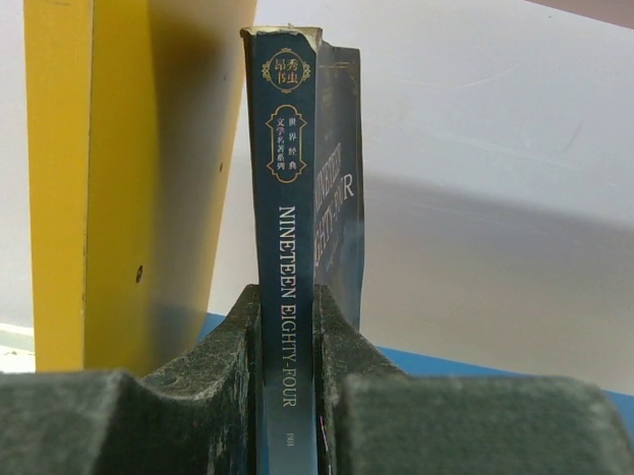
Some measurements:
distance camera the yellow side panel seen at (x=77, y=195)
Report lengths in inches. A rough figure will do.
Approx. 3 in
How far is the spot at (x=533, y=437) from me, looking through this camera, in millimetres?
Approx. 31 mm
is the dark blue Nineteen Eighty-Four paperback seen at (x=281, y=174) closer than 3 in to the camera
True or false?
False
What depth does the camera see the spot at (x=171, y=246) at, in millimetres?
Approx. 172 mm
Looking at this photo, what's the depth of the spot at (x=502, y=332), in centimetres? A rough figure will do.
Approx. 46 cm
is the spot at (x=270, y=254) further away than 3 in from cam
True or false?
True
